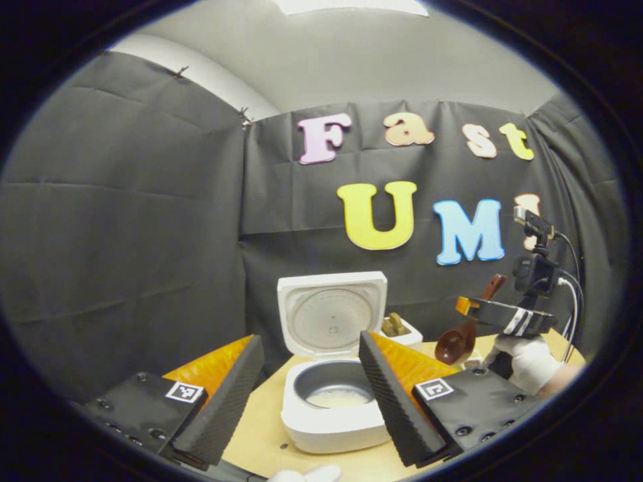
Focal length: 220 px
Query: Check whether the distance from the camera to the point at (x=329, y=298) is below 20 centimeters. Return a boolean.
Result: false
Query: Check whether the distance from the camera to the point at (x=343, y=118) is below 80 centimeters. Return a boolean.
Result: false
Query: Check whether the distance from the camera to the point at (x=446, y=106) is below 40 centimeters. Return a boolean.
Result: false
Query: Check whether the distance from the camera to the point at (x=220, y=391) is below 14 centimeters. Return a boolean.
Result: true
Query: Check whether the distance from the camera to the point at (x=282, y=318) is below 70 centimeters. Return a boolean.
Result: true
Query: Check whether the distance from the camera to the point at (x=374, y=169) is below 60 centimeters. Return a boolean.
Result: false
